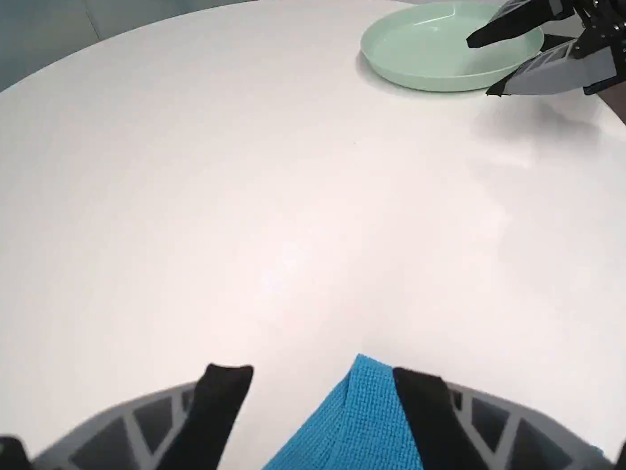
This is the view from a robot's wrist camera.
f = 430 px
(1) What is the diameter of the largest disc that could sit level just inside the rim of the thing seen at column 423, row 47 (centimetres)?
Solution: 16.9 centimeters
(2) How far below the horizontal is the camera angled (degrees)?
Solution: 45 deg
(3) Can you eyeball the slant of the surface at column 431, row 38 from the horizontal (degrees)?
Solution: 3 deg
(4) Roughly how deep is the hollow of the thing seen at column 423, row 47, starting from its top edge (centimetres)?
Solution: 1.7 centimeters
